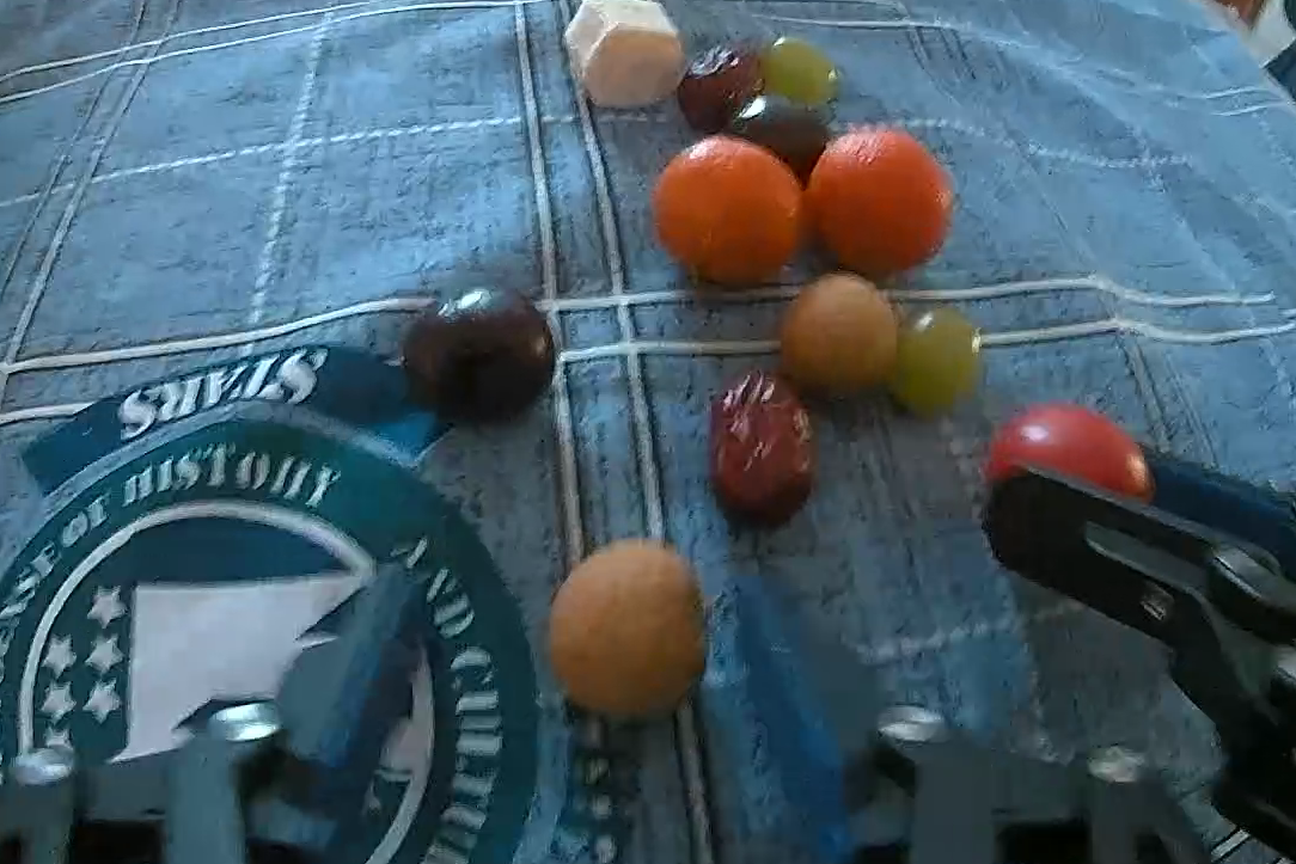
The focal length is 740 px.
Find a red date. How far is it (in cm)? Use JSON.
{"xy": [758, 420], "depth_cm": 13.1}
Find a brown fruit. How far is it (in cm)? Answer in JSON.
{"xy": [625, 614], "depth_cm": 10.6}
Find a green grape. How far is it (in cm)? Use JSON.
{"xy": [937, 350], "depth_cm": 14.1}
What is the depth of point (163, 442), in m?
0.135
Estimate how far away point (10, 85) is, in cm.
21.1
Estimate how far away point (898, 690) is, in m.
0.117
